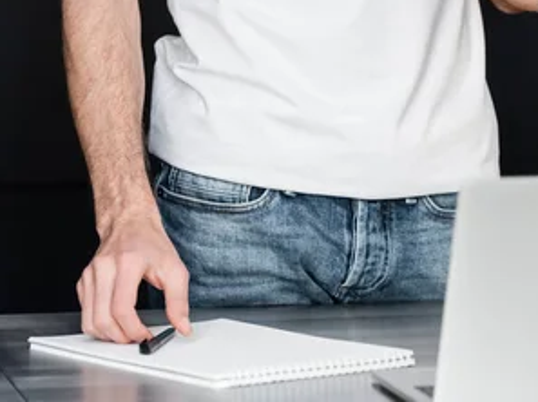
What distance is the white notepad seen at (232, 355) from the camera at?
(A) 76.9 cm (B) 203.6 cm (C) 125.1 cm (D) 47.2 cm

B

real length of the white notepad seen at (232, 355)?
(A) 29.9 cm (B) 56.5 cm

A

